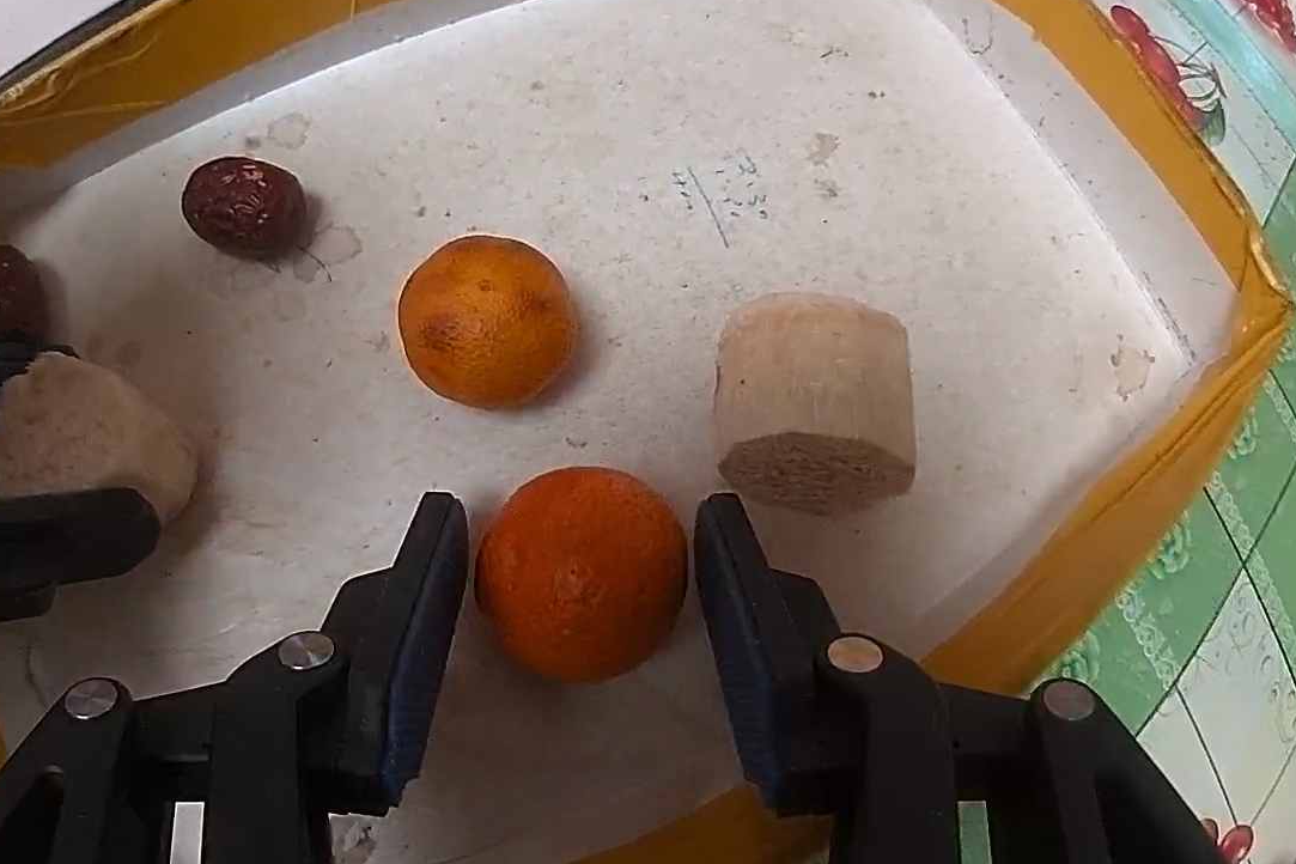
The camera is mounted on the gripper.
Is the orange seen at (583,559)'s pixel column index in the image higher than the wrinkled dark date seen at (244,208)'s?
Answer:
yes
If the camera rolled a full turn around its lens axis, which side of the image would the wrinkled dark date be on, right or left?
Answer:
left
